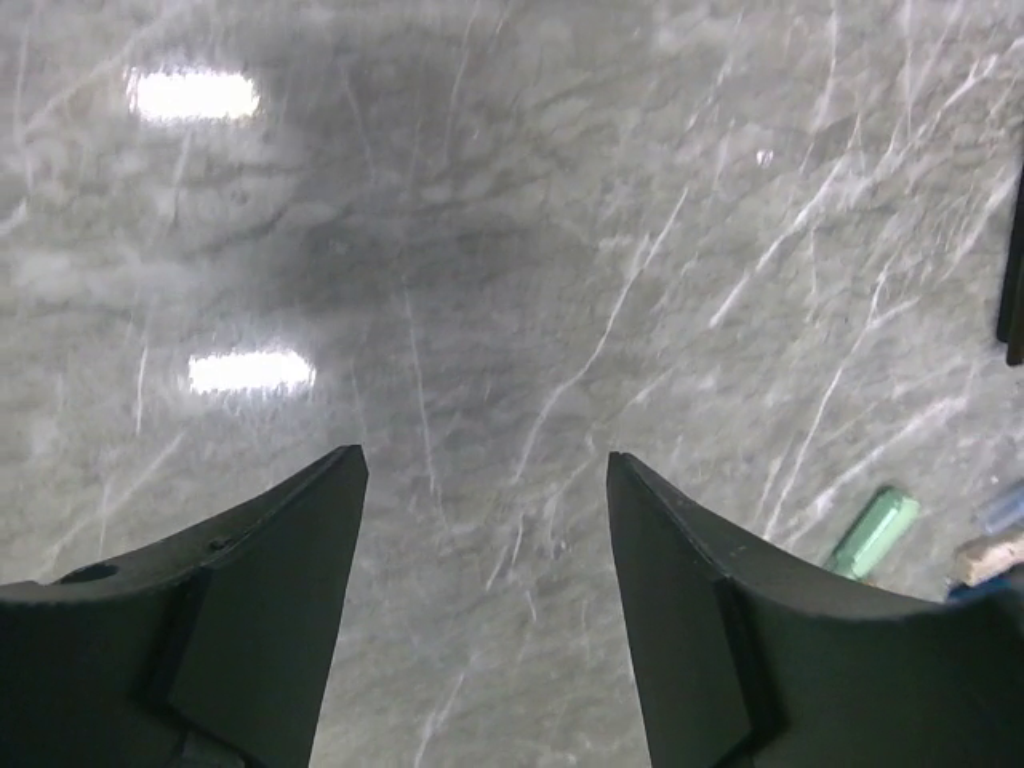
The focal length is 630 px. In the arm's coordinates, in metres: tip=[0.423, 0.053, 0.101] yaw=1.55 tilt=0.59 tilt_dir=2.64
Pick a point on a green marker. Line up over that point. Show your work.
Green marker: at (890, 512)
Where the gripper would land: (425, 353)
Gap right in the image ≈ 0.235 m
Gap up in the image ≈ -0.104 m
Image right, in the arm's axes = (cos(yaw), sin(yaw)) = (cos(1.55), sin(1.55)) = (0.021, 1.000)
Image up, in the arm's axes = (-sin(yaw), cos(yaw)) = (-1.000, 0.021)
Move = gap right × image right + gap up × image up = 0.235 × (0.021, 1.000) + (-0.104) × (-1.000, 0.021) = (0.109, 0.233) m
New position = tip + move = (0.423, 0.053) + (0.109, 0.233) = (0.532, 0.286) m
Distance to move = √(0.109² + 0.233²) = 0.257 m
Already lined up (within 0.02 m)? 0.257 ≥ 0.02, so no
